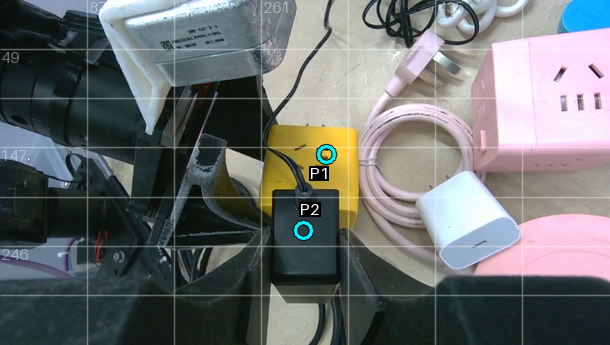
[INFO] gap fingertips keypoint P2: 0.009 m.
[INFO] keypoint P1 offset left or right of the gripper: Right 0.012 m.
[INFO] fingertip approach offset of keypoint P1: 0.062 m.
